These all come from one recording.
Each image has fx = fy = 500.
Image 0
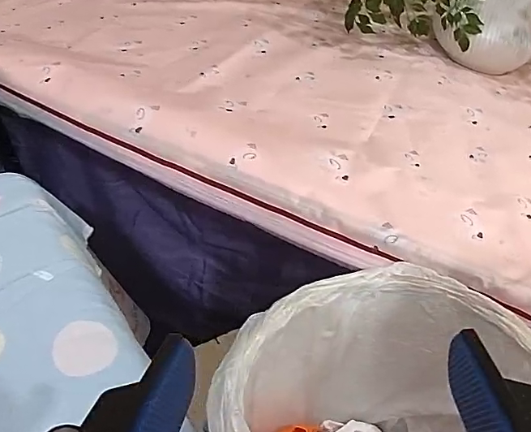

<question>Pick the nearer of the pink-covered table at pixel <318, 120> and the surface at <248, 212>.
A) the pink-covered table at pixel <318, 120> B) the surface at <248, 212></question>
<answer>B</answer>
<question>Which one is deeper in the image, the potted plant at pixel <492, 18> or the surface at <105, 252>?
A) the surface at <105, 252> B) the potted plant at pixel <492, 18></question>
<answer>A</answer>
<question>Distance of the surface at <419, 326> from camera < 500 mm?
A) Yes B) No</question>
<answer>A</answer>
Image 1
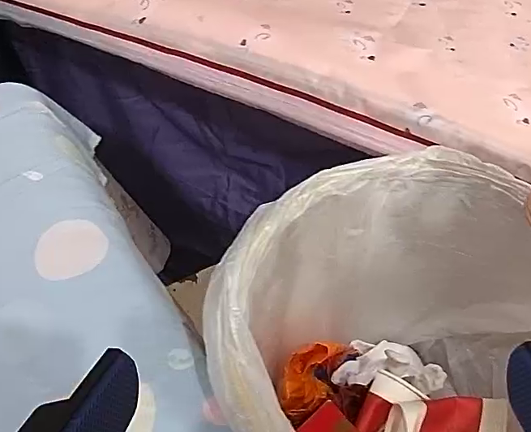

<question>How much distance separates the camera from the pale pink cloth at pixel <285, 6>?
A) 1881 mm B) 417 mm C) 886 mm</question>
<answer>B</answer>
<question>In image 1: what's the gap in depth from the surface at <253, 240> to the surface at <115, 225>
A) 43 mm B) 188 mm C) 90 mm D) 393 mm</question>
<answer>A</answer>
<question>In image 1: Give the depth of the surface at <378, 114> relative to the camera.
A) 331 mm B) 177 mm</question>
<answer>A</answer>
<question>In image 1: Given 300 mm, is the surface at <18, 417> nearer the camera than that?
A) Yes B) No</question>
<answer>A</answer>
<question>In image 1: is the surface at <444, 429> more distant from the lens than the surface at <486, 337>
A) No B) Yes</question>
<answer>A</answer>
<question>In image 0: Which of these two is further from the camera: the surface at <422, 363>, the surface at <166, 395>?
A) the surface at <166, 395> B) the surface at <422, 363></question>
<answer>B</answer>
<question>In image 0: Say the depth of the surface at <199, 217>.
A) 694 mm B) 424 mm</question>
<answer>A</answer>
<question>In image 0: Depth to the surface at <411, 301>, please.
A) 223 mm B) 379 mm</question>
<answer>B</answer>
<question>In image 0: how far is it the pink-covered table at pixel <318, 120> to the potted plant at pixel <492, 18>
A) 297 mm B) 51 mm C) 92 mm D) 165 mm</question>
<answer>A</answer>
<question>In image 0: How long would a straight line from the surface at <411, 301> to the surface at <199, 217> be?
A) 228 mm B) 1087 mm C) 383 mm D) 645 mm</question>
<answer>C</answer>
